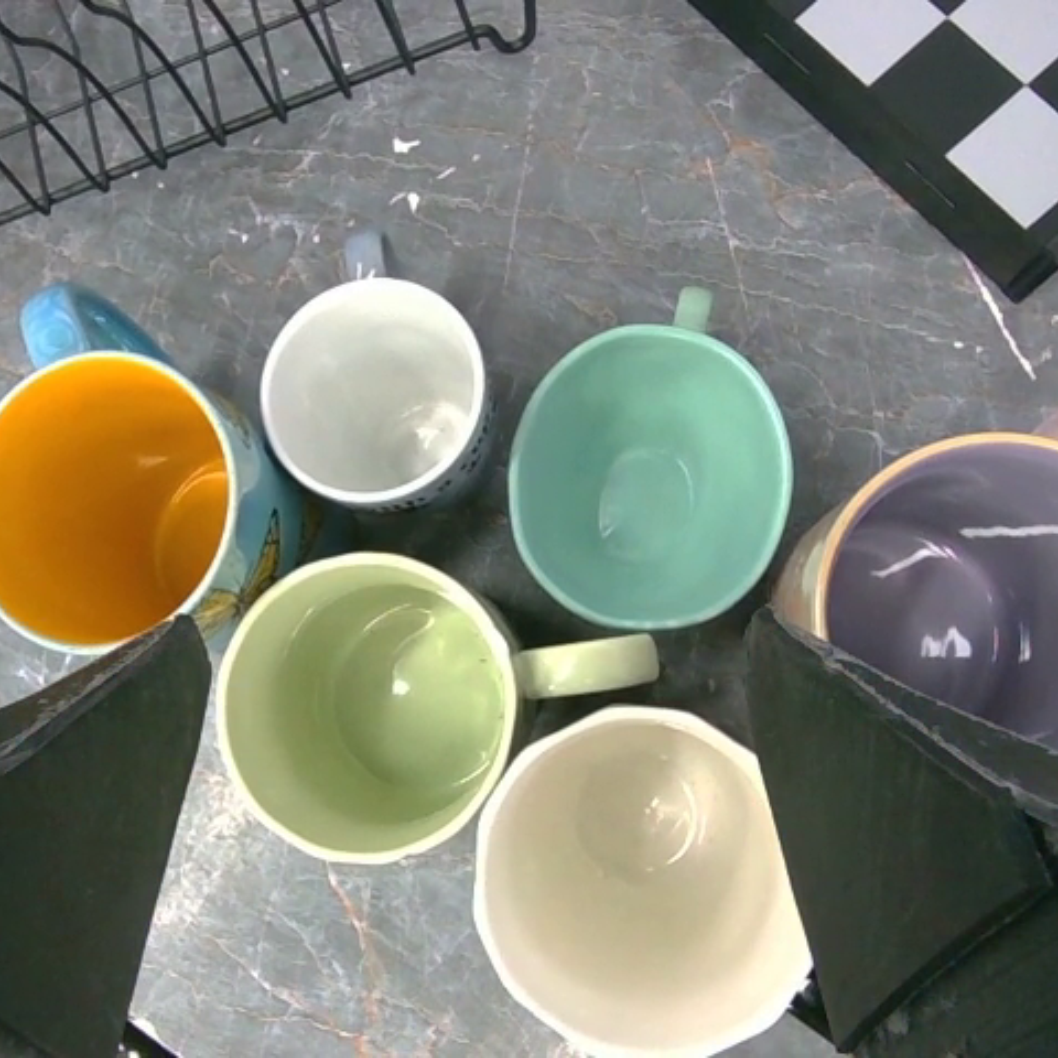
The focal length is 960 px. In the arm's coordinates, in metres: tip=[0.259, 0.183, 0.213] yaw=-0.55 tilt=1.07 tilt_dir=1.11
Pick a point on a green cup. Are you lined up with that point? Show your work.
Green cup: at (653, 450)
Spot straight below the gripper: (548, 665)
Error right in the image: about 0.034 m
Error up in the image: about 0.079 m
Image right, in the arm's axes = (cos(yaw), sin(yaw)) = (cos(-0.55), sin(-0.55)) = (0.853, -0.523)
Image up, in the arm's axes = (-sin(yaw), cos(yaw)) = (0.523, 0.853)
Move = error right * image right + error up * image up = 0.034 * (0.853, -0.523) + 0.079 * (0.523, 0.853) = (0.070, 0.050) m
Target = tip + move = (0.259, 0.183) + (0.070, 0.050) = (0.329, 0.233) m
Distance to move = sqrt(0.070^2 + 0.050^2) = 0.086 m
Lined up (within 0.02 m)? 0.086 >= 0.02, so no
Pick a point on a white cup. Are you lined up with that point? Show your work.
White cup: at (373, 380)
Spot straight below the gripper: (548, 665)
Error right in the image: about -0.056 m
Error up in the image: about 0.092 m
Image right, in the arm's axes = (cos(yaw), sin(yaw)) = (cos(-0.55), sin(-0.55)) = (0.853, -0.523)
Image up, in the arm's axes = (-sin(yaw), cos(yaw)) = (0.523, 0.853)
Move = error right * image right + error up * image up = -0.056 * (0.853, -0.523) + 0.092 * (0.523, 0.853) = (0.000, 0.108) m
Target = tip + move = (0.259, 0.183) + (0.000, 0.108) = (0.259, 0.291) m
Distance to move = sqrt(0.000^2 + 0.108^2) = 0.108 m
Lined up (within 0.02 m)? 0.108 >= 0.02, so no
